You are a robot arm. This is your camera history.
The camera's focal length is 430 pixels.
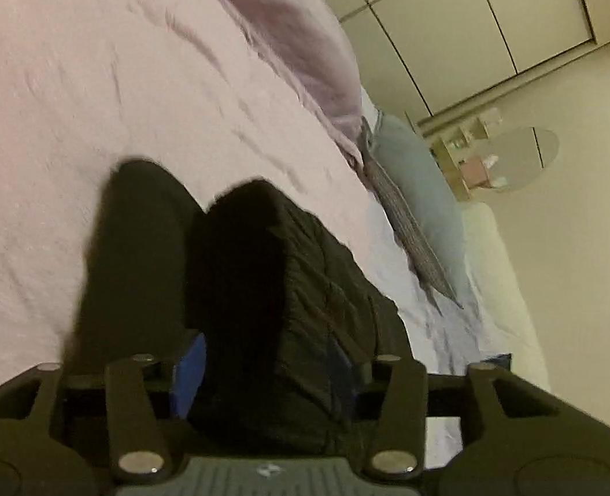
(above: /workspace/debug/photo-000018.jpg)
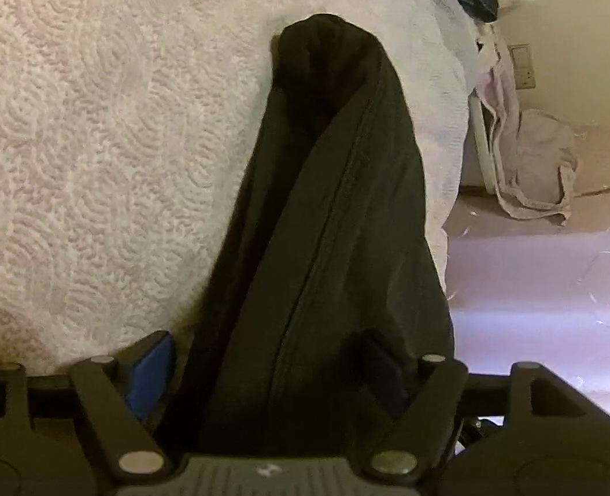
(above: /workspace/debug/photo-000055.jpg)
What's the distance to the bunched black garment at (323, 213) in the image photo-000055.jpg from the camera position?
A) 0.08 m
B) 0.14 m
B)
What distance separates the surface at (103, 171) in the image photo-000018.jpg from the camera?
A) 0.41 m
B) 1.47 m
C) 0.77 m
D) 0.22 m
D)
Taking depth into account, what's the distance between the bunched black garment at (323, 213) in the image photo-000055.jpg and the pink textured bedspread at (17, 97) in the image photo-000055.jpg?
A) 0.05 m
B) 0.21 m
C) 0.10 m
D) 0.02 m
C)
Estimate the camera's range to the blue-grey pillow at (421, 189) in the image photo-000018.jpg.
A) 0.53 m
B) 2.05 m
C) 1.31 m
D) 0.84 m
D)
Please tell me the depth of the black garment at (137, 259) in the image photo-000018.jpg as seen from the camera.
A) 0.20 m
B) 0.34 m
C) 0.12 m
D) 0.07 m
A)
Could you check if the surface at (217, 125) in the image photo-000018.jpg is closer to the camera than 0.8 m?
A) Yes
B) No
A)
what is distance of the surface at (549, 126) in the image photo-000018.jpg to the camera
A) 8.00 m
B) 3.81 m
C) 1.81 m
C)
